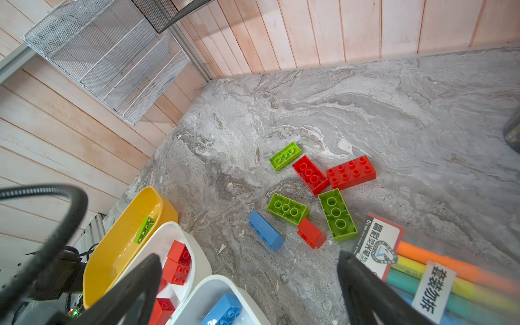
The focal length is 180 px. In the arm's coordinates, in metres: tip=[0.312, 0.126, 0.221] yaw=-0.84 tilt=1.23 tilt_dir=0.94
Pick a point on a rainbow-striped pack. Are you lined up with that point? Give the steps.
Rainbow-striped pack: at (450, 275)
Going straight down, the gripper lands at: (327, 298)
Offset right in the image: about 0.126 m
Offset up in the image: about 0.010 m
Image right, in the arm's axes = (cos(yaw), sin(yaw)) = (cos(-0.84), sin(-0.84)) = (0.667, -0.745)
Image up, in the arm's axes = (-sin(yaw), cos(yaw)) = (0.745, 0.667)
Move = offset right * image right + offset up * image up = 0.126 * (0.667, -0.745) + 0.010 * (0.745, 0.667) = (0.091, -0.087) m
New position = tip + move = (0.312, 0.126) + (0.091, -0.087) = (0.403, 0.039) m
Distance to move = sqrt(0.091^2 + (-0.087)^2) = 0.126 m
Lined up (within 0.02 m)? 0.126 >= 0.02, so no
